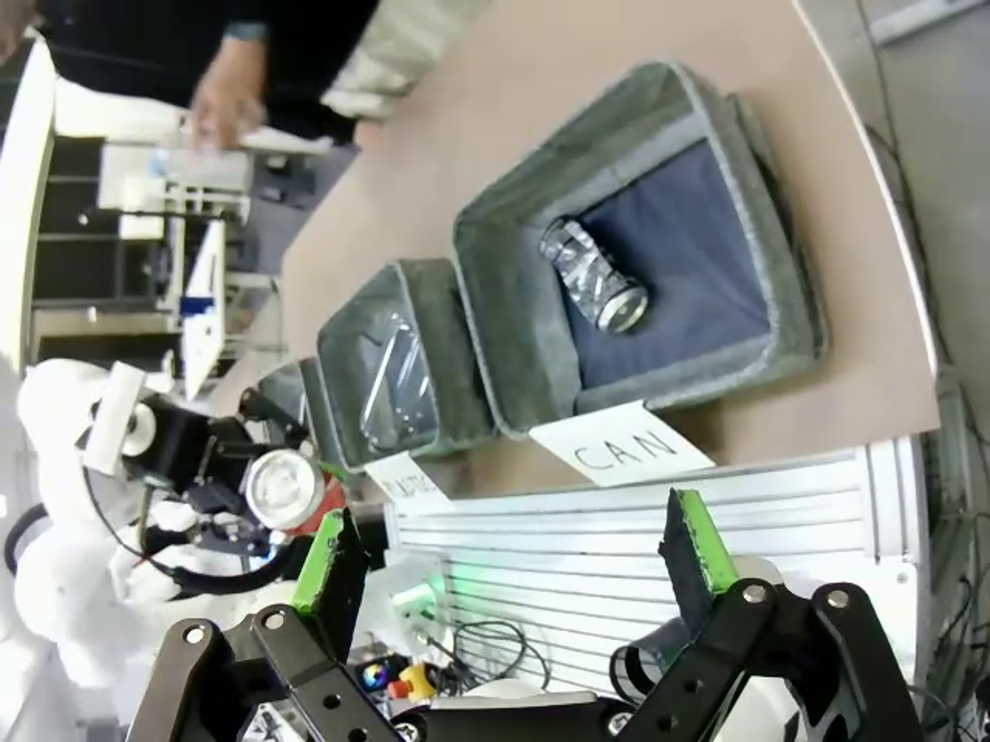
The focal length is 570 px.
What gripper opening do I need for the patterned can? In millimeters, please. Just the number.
51
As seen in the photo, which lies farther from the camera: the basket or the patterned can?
patterned can
